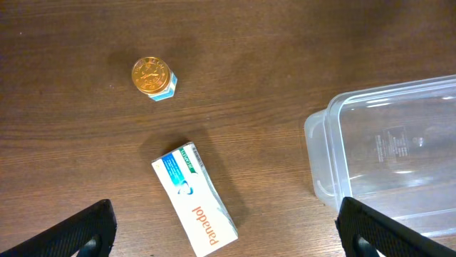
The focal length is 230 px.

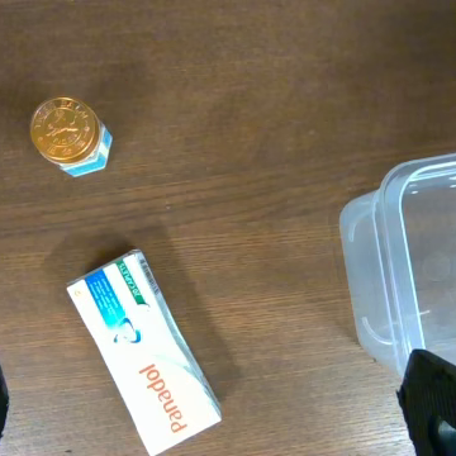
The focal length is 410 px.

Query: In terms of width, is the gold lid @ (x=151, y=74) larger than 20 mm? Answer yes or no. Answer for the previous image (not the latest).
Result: Yes.
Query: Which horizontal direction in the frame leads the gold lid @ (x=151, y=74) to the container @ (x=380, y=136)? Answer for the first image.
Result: Right.
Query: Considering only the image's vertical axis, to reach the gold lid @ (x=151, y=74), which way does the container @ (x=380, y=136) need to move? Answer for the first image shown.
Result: Up.
